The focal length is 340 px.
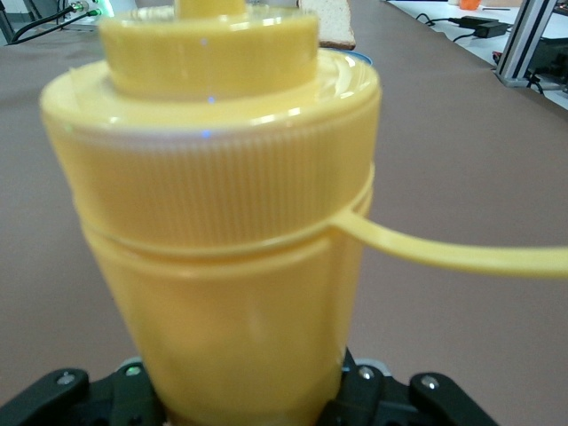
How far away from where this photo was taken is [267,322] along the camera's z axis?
0.288 ft

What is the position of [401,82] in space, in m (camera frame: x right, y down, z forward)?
(0.219, -0.252, 0.649)

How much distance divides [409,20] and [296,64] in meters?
1.26

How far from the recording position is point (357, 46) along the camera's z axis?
2.773ft

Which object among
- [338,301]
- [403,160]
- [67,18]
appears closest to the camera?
[338,301]

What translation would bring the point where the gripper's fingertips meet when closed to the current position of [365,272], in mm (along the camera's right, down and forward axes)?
(76, -12, 119)

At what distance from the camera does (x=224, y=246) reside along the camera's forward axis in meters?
0.08

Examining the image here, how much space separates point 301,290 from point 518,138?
0.52 m

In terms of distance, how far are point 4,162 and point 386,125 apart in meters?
0.50

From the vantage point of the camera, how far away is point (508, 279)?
277 millimetres

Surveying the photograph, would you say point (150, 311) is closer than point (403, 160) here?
Yes

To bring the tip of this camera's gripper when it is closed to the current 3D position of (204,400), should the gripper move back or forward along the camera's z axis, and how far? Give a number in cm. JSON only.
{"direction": "back", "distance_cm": 6.7}

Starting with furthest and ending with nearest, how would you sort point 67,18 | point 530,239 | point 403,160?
point 67,18 > point 403,160 > point 530,239

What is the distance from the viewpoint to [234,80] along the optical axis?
0.07m

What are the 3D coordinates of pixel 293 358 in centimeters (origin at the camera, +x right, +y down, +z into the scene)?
(0.2, 4.1, 9.6)

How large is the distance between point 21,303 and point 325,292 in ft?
0.90

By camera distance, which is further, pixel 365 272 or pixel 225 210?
pixel 365 272

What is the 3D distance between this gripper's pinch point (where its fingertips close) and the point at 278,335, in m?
0.08

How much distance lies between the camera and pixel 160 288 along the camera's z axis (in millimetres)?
80

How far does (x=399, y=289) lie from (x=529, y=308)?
0.10 meters

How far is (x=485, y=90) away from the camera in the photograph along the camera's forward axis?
619mm

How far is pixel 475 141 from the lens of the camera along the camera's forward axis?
1.524 ft

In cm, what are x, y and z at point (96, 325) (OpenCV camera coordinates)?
(-13.6, 8.0, 24.5)

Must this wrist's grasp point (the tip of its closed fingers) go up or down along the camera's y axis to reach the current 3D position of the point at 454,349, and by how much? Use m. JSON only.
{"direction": "down", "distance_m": 0.031}

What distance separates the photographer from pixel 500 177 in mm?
395

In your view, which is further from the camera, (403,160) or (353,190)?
(403,160)

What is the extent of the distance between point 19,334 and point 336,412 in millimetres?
254
